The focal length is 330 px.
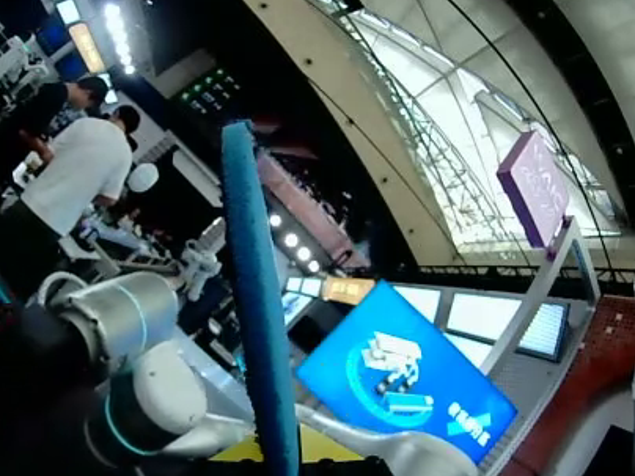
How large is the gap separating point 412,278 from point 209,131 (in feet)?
15.489

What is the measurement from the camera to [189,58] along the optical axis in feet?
18.359

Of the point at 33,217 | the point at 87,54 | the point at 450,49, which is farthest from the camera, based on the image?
the point at 87,54

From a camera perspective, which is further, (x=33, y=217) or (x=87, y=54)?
(x=87, y=54)

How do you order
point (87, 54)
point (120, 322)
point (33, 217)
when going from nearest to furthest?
point (120, 322)
point (33, 217)
point (87, 54)

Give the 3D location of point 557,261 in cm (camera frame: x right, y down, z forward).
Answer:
(168.9, 7.8, 190.0)

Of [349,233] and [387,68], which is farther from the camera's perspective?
[349,233]

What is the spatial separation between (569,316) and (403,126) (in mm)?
4023

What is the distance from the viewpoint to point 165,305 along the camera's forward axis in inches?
14.44

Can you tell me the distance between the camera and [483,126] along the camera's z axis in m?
4.320

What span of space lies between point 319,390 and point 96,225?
2.327 meters

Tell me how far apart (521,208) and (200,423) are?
2086 millimetres

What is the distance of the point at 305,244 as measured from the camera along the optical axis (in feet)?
21.322

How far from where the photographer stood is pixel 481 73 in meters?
3.848

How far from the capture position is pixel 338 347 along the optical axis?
149.8 centimetres

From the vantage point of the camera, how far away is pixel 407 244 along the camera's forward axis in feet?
21.058

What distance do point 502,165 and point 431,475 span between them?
6.543ft

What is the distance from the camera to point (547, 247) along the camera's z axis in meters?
1.844

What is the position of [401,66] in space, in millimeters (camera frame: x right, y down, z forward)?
(1345, -2761, 4681)

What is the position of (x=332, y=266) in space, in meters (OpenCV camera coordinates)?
(0.299, 0.562, 6.643)

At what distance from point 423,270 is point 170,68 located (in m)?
6.368

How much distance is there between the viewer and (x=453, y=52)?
396.1 centimetres

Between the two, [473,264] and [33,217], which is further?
[473,264]
